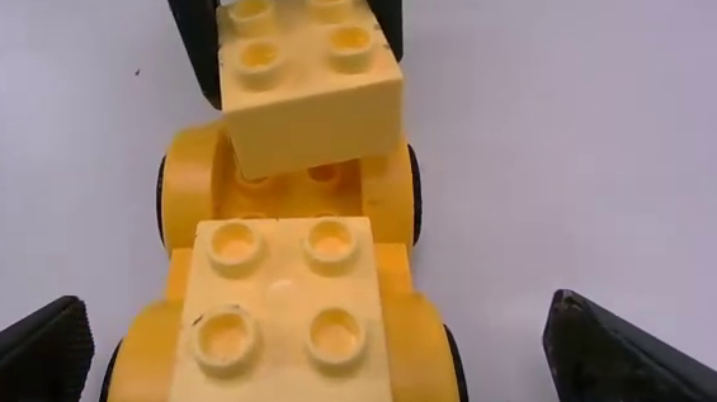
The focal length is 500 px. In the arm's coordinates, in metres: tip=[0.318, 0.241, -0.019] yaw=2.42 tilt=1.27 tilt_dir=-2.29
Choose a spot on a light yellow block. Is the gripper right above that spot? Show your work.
Light yellow block: pixel (281, 351)
Spot straight below the gripper: (316, 321)
Error right in the picture ~ -0.005 m
Error up in the picture ~ -0.014 m
Picture right, in the arm's axes = (cos(yaw), sin(yaw)) = (cos(2.42), sin(2.42)) = (-0.751, 0.661)
Picture up, in the arm's axes = (-sin(yaw), cos(yaw)) = (-0.661, -0.751)
Move = error right * picture right + error up * picture up = -0.005 * (-0.751, 0.661) + (-0.014) * (-0.661, -0.751) = (0.013, 0.007) m
New position = tip + move = (0.318, 0.241) + (0.013, 0.007) = (0.331, 0.248) m
Distance to move = sqrt(0.013**2 + 0.007**2) = 0.015 m
Lined up (within 0.02 m)? 0.015 < 0.02, so yes
